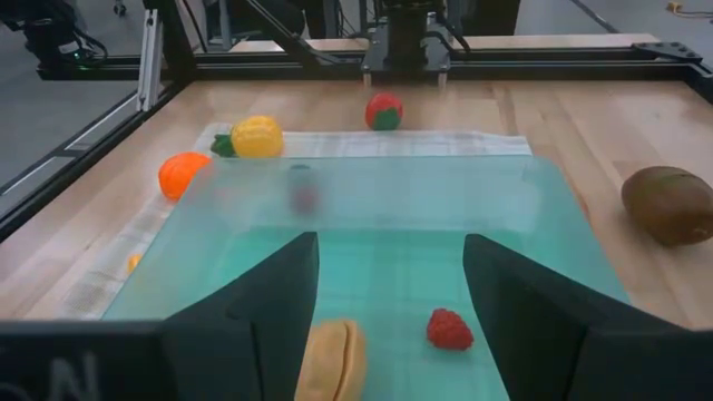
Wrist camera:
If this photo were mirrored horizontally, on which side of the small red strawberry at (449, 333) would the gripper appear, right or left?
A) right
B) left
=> A) right
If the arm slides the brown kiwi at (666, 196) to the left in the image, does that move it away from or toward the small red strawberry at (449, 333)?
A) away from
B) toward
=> B) toward
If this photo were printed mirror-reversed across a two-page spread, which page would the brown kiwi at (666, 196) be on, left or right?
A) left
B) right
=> A) left
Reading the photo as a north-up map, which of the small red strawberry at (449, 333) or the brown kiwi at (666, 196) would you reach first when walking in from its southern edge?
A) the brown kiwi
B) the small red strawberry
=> B) the small red strawberry
